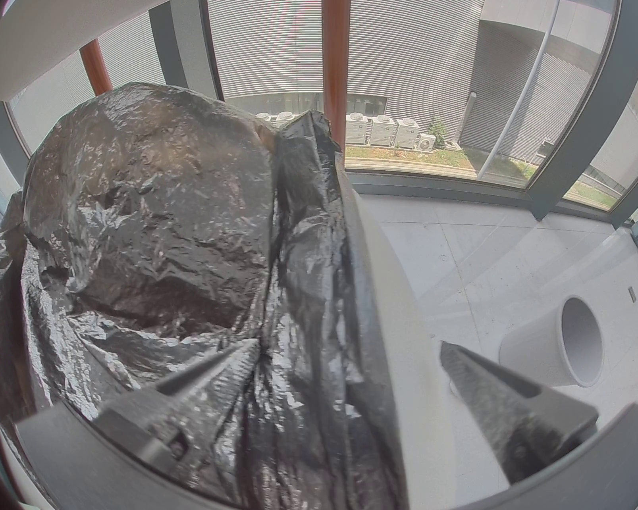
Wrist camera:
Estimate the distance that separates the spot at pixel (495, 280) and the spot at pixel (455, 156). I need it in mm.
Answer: 496 mm
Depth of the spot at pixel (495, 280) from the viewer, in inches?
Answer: 21.8 in
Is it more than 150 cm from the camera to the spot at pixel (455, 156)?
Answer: no
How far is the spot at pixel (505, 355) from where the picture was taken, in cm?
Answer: 42.6 cm
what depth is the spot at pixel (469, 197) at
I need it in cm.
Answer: 71.3 cm
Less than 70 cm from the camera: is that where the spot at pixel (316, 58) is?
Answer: yes
